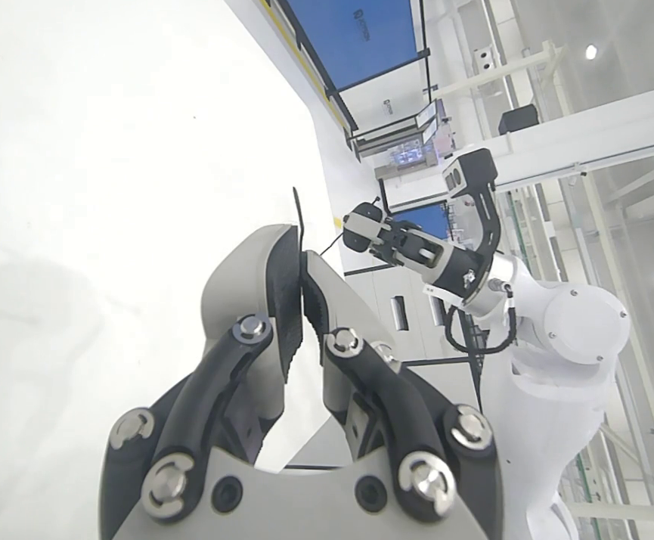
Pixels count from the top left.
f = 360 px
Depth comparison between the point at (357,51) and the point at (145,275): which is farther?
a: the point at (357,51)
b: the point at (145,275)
a

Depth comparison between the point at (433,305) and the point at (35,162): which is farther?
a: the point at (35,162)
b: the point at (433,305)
b

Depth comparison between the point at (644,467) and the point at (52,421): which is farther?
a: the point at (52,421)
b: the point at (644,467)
b

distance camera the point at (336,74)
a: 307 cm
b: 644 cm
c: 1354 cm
a

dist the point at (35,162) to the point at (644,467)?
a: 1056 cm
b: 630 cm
b

